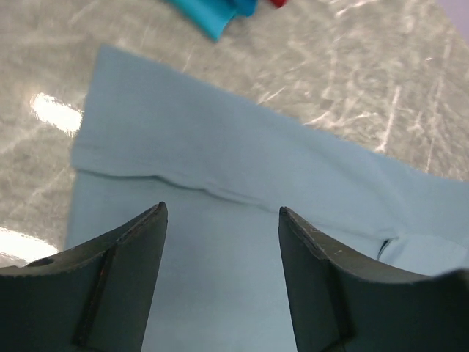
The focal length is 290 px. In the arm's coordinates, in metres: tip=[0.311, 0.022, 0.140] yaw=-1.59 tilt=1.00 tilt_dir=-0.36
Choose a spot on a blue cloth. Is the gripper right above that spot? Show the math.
Blue cloth: at (163, 136)
Spot straight below the gripper: (163, 201)
Error right in the image ≈ -0.001 m
Error up in the image ≈ 0.058 m
Image right, in the arm's axes = (cos(yaw), sin(yaw)) = (cos(-1.59), sin(-1.59)) = (-0.019, -1.000)
Image up, in the arm's axes = (-sin(yaw), cos(yaw)) = (1.000, -0.019)
Move = error right * image right + error up * image up = -0.001 * (-0.019, -1.000) + 0.058 * (1.000, -0.019) = (0.058, 0.000) m
New position = tip + move = (0.311, 0.022) + (0.058, 0.000) = (0.369, 0.022) m
Length of the move = sqrt(0.058^2 + 0.000^2) = 0.058 m
Lined up (within 0.02 m)? 0.058 >= 0.02, so no
